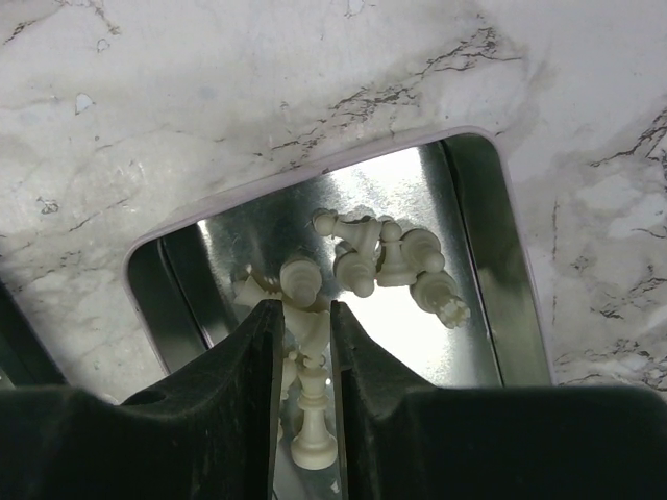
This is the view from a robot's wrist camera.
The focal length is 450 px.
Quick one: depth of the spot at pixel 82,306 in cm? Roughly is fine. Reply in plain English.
It's about 18 cm away.
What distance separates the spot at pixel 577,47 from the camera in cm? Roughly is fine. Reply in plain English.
Looks like 17 cm.
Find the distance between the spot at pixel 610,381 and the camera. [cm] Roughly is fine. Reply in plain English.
Somewhere near 21 cm.
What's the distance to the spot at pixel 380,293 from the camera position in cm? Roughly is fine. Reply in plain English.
I'd say 19 cm.
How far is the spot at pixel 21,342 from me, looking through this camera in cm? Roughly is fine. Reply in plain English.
The spot at pixel 21,342 sits about 17 cm away.
